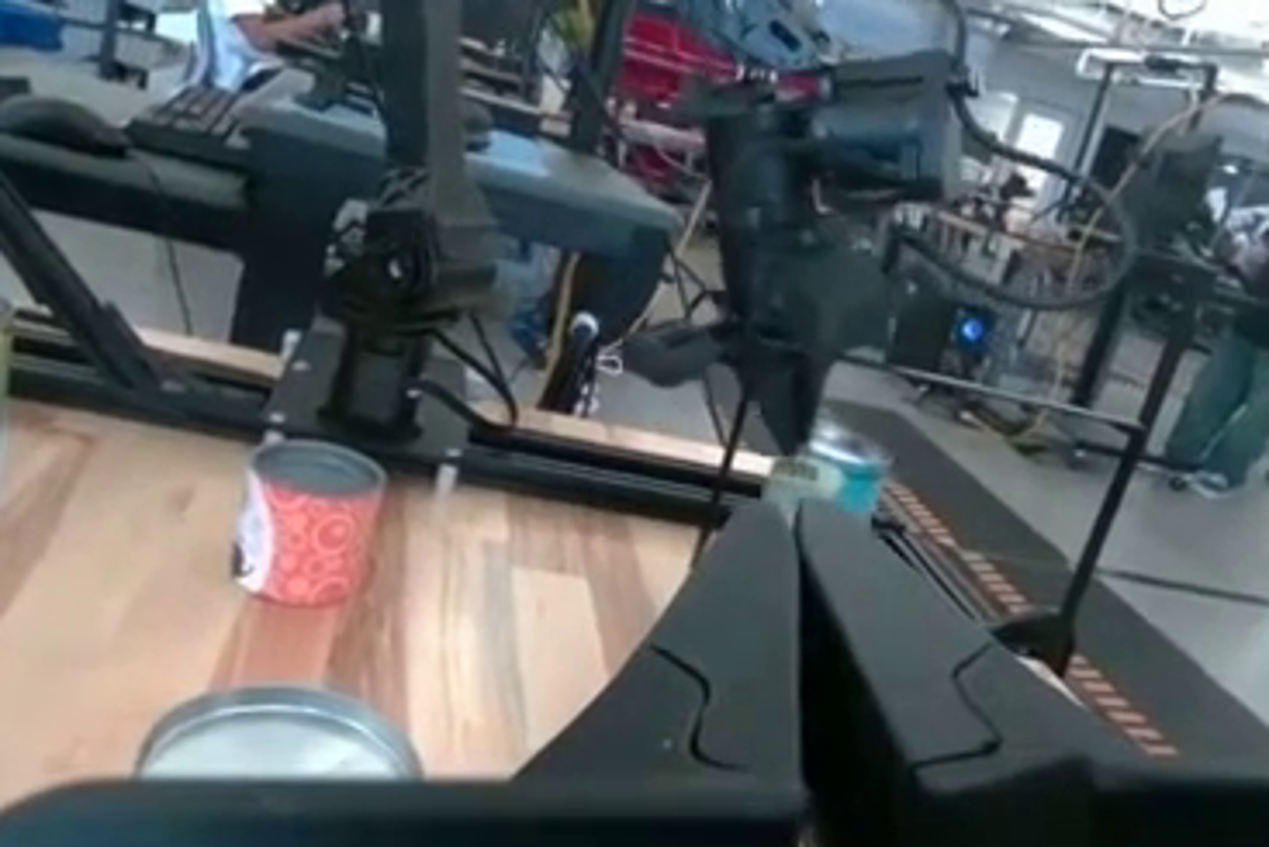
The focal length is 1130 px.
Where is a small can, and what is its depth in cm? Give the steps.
Location: (838, 468)
Endpoints: (789, 457), (876, 501)
Span in pixels = √((876 − 789)² + (501 − 457)²) = 97 px
True span ≈ 6.0 cm
Distance from the camera = focal length × true span / span in pixels = 1130 × 6.0 / 97 = 69.9 cm
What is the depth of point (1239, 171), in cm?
438.7
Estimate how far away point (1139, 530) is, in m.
3.910
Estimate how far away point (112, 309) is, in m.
0.673
